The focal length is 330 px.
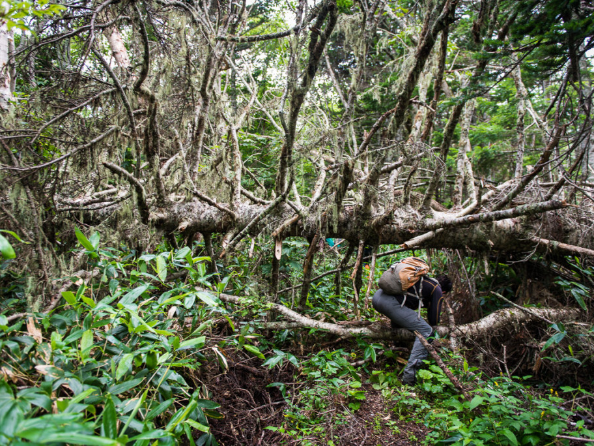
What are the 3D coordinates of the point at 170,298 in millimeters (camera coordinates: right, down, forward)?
(-776, 465, 2063)

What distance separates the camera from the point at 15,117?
3340 millimetres

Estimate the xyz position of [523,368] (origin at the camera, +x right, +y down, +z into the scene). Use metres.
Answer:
(2.96, 1.91, 4.31)

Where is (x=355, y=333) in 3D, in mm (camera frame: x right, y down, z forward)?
(727, 1371, 4131)

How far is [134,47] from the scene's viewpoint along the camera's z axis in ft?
15.0

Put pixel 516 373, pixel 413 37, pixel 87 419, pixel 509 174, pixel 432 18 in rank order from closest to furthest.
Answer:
pixel 87 419 < pixel 432 18 < pixel 516 373 < pixel 413 37 < pixel 509 174

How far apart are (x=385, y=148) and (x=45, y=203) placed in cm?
350

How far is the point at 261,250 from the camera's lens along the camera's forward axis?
168 inches

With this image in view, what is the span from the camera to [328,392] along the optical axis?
328 centimetres

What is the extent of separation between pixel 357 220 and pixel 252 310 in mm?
1635

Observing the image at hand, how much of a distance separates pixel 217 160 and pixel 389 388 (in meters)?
3.49

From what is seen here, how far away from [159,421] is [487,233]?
4193mm

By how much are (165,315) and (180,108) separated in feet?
11.1

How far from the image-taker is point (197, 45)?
14.8ft

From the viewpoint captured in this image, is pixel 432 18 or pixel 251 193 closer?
pixel 432 18

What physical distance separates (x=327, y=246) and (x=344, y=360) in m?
1.40

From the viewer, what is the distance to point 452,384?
11.3 ft

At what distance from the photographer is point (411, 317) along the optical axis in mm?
4008

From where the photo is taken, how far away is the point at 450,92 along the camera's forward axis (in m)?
8.41

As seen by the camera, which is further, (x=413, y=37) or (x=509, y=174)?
(x=509, y=174)

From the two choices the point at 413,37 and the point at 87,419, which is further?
the point at 413,37

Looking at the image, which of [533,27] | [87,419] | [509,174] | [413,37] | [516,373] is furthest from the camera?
[509,174]

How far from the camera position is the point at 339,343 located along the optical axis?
429cm
